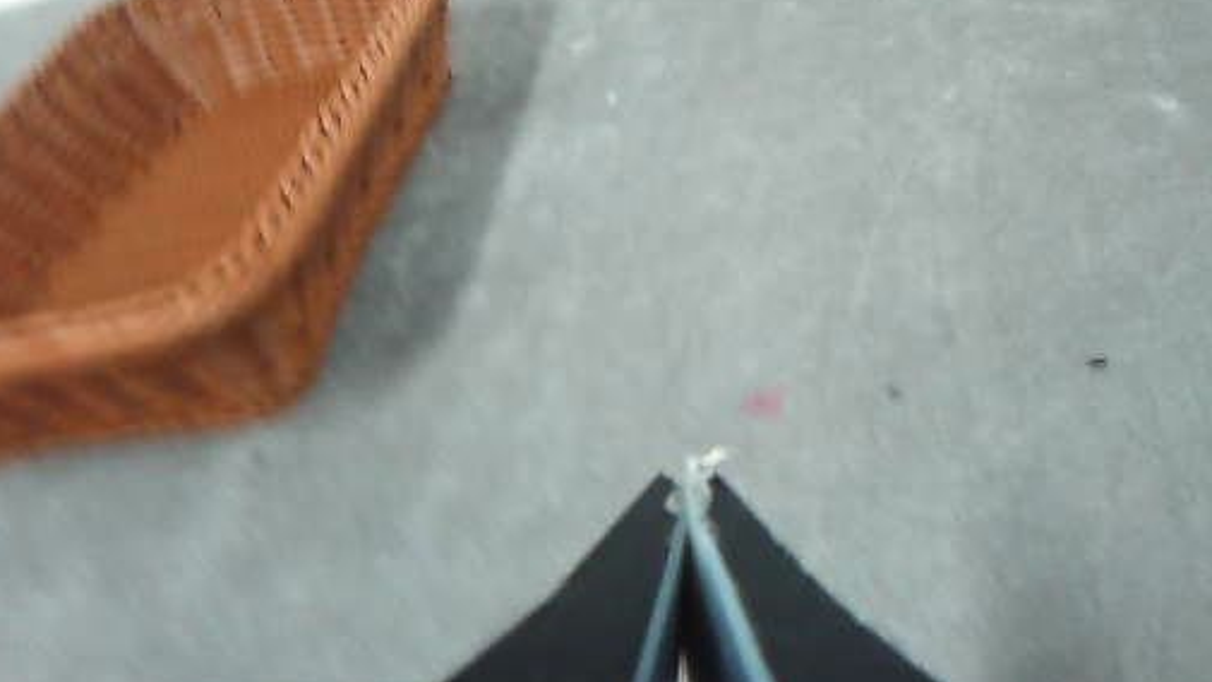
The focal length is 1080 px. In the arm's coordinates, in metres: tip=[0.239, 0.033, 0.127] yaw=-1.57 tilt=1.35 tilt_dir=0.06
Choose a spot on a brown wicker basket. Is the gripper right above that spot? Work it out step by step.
Brown wicker basket: at (58, 375)
Spot straight below the gripper: below the image
Error right in the image ~ -0.198 m
Error up in the image ~ 0.140 m
Image right, in the arm's axes = (cos(yaw), sin(yaw)) = (cos(-1.57), sin(-1.57)) = (0.001, -1.000)
Image up, in the arm's axes = (-sin(yaw), cos(yaw)) = (1.000, 0.001)
Move = error right * image right + error up * image up = -0.198 * (0.001, -1.000) + 0.140 * (1.000, 0.001) = (0.140, 0.198) m
Goal = tip + move = (0.239, 0.033) + (0.140, 0.198) = (0.379, 0.231) m
Length of the move = sqrt(0.140**2 + 0.198**2) = 0.242 m
Lined up (within 0.02 m)? 0.242 >= 0.02, so no
